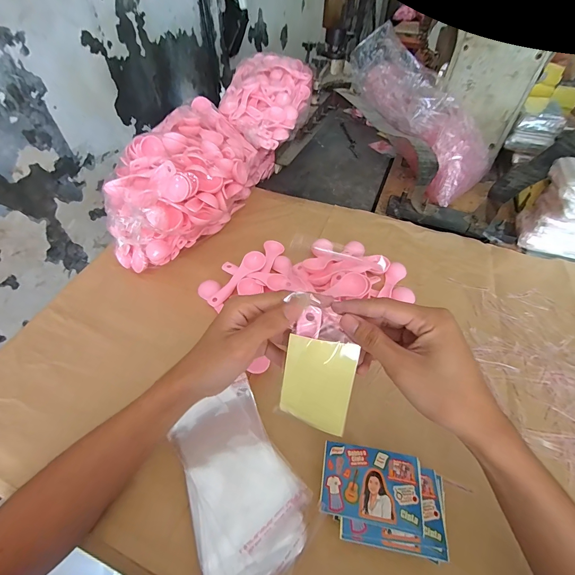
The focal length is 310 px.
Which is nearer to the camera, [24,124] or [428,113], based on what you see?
[428,113]

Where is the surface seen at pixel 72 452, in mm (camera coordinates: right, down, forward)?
(-187, 143, 266)

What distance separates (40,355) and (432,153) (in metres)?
0.734

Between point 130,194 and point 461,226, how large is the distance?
1.933 feet

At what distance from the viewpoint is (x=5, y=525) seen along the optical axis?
247 mm

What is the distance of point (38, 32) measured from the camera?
0.765 m

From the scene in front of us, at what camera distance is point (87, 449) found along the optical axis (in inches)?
10.35

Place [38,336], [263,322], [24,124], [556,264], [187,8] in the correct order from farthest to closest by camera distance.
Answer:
[187,8], [24,124], [556,264], [38,336], [263,322]

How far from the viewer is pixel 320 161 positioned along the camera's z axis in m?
0.775

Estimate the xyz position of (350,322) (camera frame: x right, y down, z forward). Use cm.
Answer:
(5.1, 2.9, 24.8)

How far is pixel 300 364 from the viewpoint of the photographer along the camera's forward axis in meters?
0.266

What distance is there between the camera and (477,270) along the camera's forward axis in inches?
20.55

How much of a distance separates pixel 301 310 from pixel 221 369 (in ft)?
0.265

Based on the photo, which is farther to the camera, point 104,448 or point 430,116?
point 430,116

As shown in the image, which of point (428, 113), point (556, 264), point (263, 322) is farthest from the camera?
point (428, 113)

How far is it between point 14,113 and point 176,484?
0.959 meters

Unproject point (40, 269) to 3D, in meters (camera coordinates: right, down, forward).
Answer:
(-0.747, -0.054, 0.922)

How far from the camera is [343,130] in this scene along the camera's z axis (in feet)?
2.991

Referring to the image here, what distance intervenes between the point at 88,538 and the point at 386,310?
342 mm

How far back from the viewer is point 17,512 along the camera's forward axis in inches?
9.87

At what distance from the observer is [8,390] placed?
378 millimetres

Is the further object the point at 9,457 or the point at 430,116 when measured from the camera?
the point at 430,116

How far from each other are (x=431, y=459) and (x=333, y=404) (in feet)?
0.513
